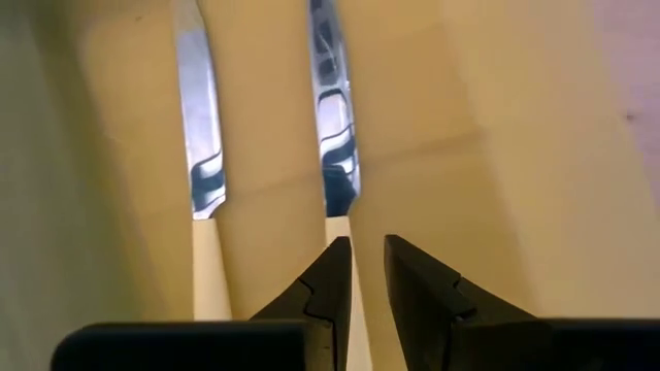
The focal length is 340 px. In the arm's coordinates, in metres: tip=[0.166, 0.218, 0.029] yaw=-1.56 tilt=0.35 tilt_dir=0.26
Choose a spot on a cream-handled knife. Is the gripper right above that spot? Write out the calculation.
Cream-handled knife: pixel (211, 308)
Spot straight below the gripper: (363, 230)
Gap right in the image ≈ -0.070 m
Gap up in the image ≈ -0.037 m
Image right, in the arm's axes = (cos(yaw), sin(yaw)) = (cos(-1.56), sin(-1.56)) = (0.011, -1.000)
Image up, in the arm's axes = (-sin(yaw), cos(yaw)) = (1.000, 0.011)
Move = gap right × image right + gap up × image up = -0.070 × (0.011, -1.000) + (-0.037) × (1.000, 0.011) = (-0.038, 0.070) m
New position = tip + move = (0.166, 0.218) + (-0.038, 0.070) = (0.128, 0.288) m
Distance to move = √((-0.038)² + 0.070²) = 0.080 m
Lined up (within 0.02 m)? 0.080 ≥ 0.02, so no
